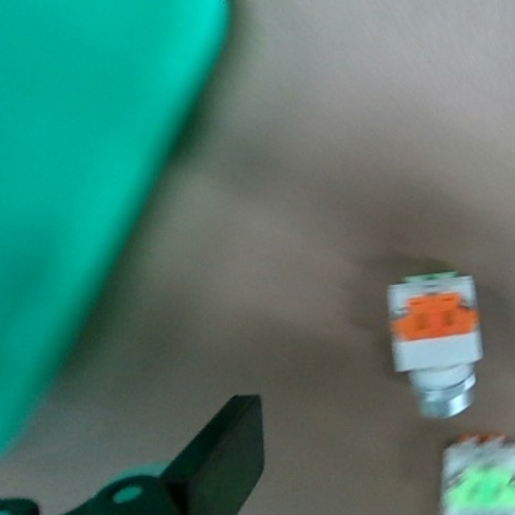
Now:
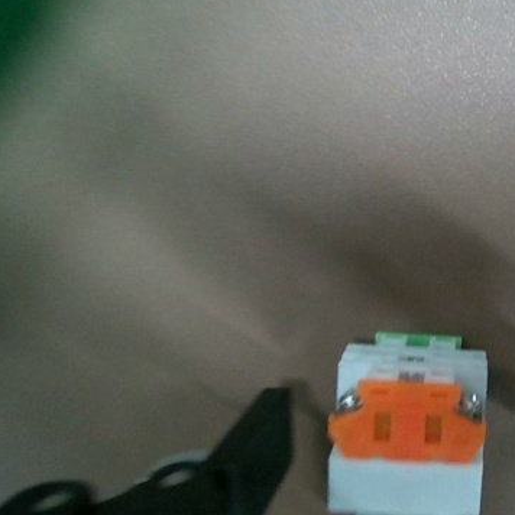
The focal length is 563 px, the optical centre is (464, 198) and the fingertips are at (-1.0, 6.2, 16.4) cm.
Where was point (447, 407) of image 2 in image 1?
[453, 305]
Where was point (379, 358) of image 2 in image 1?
[410, 288]
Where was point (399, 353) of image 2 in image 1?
[422, 284]
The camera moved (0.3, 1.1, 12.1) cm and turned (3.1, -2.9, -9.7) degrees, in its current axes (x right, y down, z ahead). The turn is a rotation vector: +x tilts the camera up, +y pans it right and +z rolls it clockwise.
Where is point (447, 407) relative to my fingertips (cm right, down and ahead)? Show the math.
Same point in image 1: (453, 305)
Lens distortion: small
With the camera's turn undone = (453, 305) rotated by (-3.1, 2.9, 9.7) degrees = (461, 336)
Disparity in y = 336 - 407 = -71 px
Pixels from centre = 336 - 198 = 138 px
Depth = (focal length * move down - pixels from centre * move ahead) / disparity = (563 * 1.1 - 138 * 12.1) / (-71) = (619.3 - 1669.8) / (-71) = -1050.5 / (-71) = 14.8 cm
Right of the camera = (x - centre x) * depth / focal length = (447 - 464) * 14.8 / 563 = -0.4 cm
Down from the camera = (y - centre y) * depth / focal length = (407 - 198) * 14.8 / 563 = 5.5 cm
Offset = (right, down, depth) - fingertips = (-0.4, 5.5, 14.8) - (-1.0, 6.2, 16.4) = (0.6, -0.7, -1.6) cm
Between the fingers? yes
